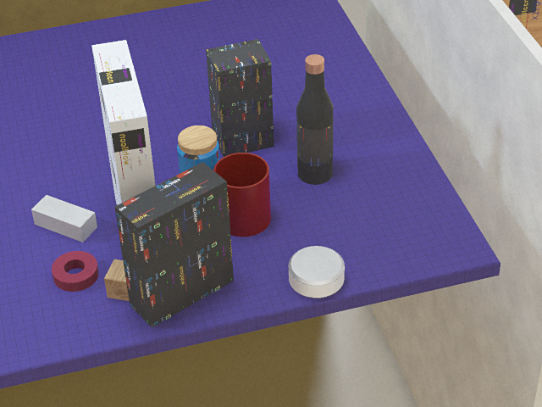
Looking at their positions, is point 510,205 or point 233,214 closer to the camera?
point 233,214

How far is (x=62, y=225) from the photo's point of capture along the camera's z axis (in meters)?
1.86

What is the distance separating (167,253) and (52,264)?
0.24 meters

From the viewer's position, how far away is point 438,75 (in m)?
2.19

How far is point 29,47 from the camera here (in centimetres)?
228.8

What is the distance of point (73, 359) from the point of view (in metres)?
1.68

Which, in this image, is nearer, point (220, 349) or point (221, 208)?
point (221, 208)

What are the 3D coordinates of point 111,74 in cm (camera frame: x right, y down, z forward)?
(-23.0, -18.6, 168.0)

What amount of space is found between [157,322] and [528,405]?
75.2cm

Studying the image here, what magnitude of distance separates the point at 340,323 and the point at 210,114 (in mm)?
1038

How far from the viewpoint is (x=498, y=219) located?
6.711 ft

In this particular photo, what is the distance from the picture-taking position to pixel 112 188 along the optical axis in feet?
6.43

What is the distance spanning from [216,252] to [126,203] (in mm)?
172

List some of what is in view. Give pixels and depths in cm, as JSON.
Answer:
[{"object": "box", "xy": [176, 242], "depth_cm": 165.5}, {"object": "can", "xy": [316, 271], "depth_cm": 174.8}]

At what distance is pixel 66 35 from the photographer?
7.608 ft

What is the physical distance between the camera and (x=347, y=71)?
219.8 cm

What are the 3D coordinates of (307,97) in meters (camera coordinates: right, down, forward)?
(0.059, -0.168, 1.853)

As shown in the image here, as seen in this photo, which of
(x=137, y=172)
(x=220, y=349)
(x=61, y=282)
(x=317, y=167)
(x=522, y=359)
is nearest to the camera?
(x=137, y=172)
